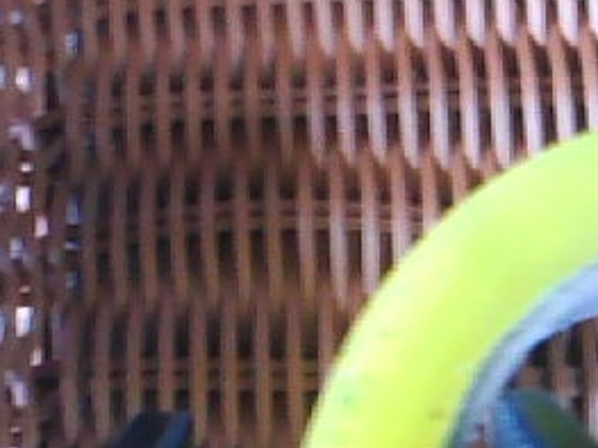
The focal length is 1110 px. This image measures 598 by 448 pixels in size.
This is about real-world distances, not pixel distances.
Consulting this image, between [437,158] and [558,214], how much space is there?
0.058 meters

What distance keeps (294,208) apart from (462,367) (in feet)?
0.221

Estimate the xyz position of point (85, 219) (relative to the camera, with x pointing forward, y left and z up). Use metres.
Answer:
(0.198, 0.037, 0.001)

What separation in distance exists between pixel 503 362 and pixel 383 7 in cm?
8.5

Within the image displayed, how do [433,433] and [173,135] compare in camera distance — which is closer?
[433,433]

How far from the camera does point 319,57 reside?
0.647 feet

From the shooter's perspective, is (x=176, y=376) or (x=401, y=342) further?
(x=176, y=376)

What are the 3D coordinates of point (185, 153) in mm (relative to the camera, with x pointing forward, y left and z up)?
(199, 20, 13)

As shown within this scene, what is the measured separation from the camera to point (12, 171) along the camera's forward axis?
19.3 cm

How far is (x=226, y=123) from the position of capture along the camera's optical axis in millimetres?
197

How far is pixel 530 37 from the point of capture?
0.636 ft

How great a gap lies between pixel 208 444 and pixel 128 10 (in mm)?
79

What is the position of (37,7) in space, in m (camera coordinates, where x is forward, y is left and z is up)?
(0.205, 0.047, 0.039)

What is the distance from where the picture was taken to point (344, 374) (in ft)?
0.446

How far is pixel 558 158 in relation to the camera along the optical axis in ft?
0.445

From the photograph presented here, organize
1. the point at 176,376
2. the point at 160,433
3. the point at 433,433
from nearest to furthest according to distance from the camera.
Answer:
the point at 160,433, the point at 433,433, the point at 176,376

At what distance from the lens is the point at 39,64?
0.666 ft

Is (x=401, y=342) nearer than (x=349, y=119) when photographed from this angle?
Yes

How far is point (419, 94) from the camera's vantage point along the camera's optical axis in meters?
0.195

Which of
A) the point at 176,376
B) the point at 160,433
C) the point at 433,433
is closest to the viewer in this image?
the point at 160,433

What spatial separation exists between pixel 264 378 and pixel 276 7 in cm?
6.6

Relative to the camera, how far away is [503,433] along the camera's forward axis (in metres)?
0.110

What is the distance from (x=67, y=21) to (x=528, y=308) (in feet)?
0.365
